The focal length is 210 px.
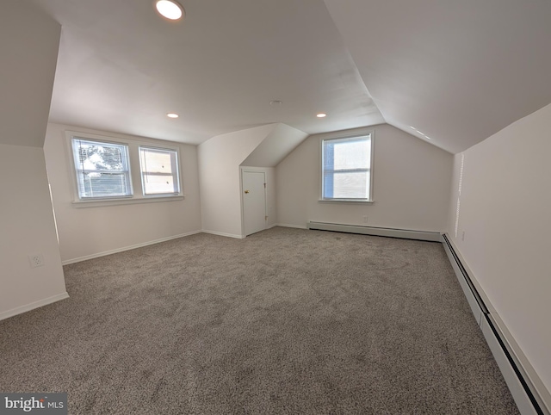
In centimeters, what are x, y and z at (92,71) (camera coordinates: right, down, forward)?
(-164, -123, 188)

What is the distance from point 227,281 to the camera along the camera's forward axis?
2.59 metres

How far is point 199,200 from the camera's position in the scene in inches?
206

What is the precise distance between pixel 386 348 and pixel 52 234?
3315mm

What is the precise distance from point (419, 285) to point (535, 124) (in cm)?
179

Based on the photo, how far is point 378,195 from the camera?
4.34 m

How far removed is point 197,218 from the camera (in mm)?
5215

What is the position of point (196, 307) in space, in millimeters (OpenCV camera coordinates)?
(-776, 987, 2066)

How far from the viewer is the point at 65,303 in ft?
7.16

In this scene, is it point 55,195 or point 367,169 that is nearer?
point 55,195

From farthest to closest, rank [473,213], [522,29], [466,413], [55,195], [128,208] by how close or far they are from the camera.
[128,208], [55,195], [473,213], [466,413], [522,29]

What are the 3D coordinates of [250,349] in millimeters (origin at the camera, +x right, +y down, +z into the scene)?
(-185, 1032, 1529)

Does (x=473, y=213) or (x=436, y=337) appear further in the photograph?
(x=473, y=213)

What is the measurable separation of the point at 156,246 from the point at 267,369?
3630 millimetres

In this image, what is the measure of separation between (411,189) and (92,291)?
5.15 meters

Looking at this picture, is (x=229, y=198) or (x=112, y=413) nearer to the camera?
(x=112, y=413)

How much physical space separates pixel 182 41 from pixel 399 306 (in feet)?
9.44

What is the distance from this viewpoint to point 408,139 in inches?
156

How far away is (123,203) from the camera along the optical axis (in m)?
3.87

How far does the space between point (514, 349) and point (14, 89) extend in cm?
390

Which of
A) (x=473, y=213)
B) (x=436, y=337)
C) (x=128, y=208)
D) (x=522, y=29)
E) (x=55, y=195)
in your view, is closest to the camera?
(x=522, y=29)

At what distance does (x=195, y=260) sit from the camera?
3.34 m

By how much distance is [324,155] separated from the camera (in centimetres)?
486
